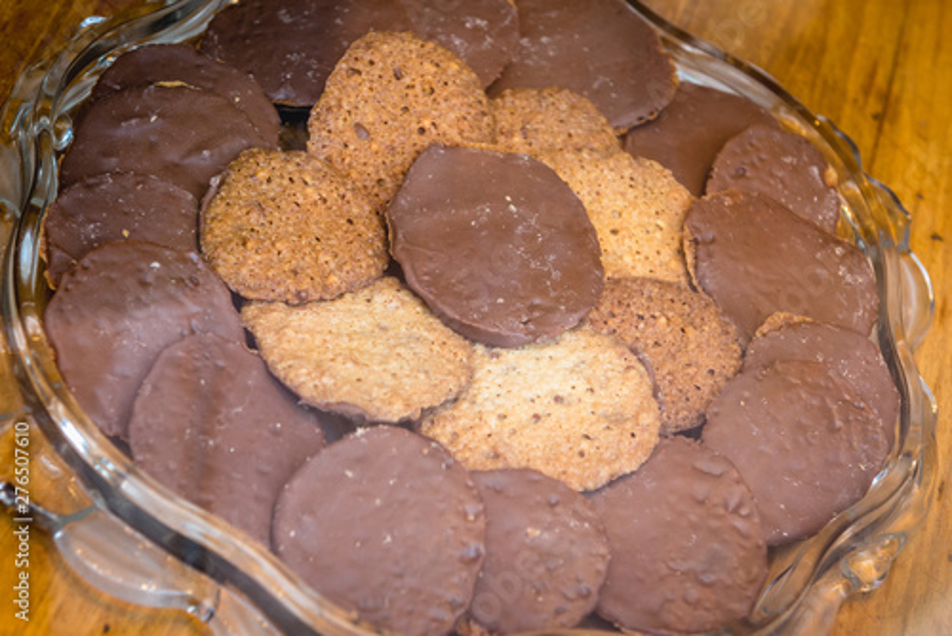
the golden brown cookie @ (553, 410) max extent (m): 0.068
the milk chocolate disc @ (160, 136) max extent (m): 0.062
